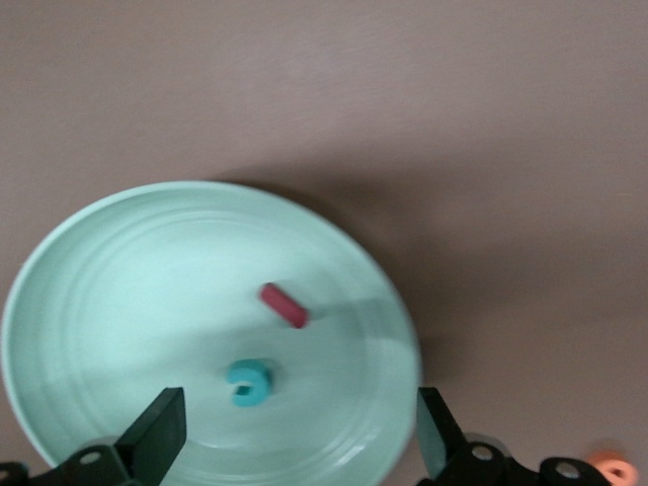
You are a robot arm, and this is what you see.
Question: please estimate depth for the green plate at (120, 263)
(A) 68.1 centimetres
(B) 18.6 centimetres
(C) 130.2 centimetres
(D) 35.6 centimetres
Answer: B

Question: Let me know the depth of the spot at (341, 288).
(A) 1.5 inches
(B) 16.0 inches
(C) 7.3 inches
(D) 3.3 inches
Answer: C

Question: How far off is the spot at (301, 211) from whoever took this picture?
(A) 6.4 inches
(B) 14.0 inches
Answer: A

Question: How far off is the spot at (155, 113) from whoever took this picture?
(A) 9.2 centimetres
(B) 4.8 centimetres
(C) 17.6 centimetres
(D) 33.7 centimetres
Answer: C

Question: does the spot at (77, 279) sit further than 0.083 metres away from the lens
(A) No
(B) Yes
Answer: B

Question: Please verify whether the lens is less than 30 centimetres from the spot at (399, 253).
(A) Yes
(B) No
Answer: A

